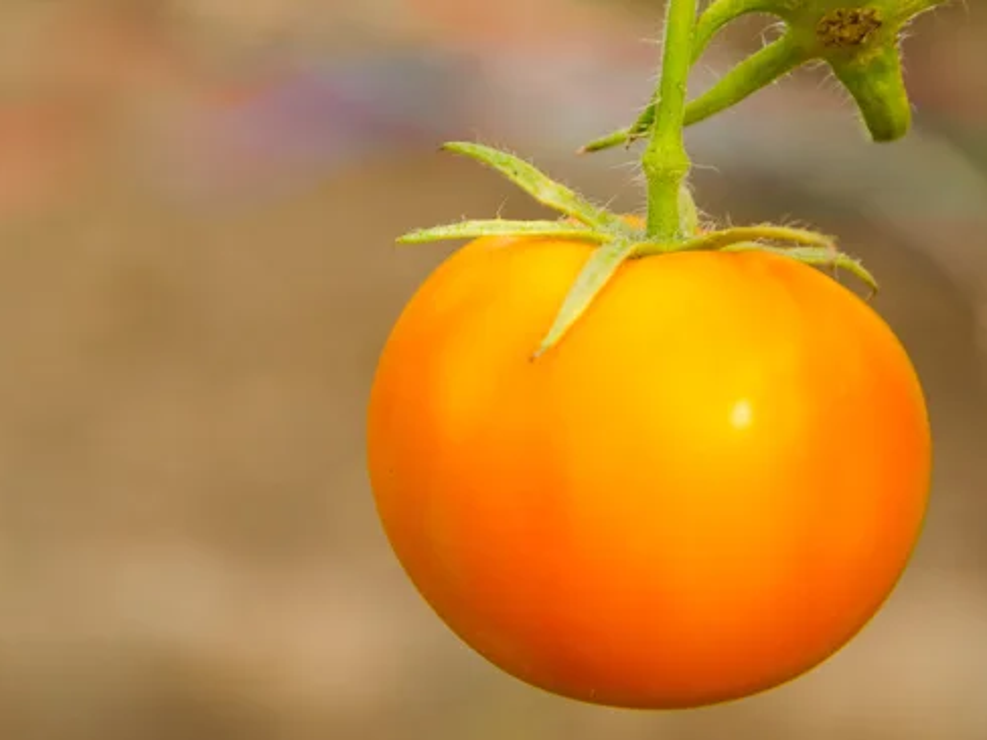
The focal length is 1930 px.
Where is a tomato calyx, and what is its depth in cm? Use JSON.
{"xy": [621, 236], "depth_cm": 21.5}
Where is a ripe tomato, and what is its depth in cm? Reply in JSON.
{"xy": [649, 467], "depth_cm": 19.9}
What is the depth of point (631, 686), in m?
0.209
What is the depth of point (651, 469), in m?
0.199
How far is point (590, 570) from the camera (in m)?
0.202
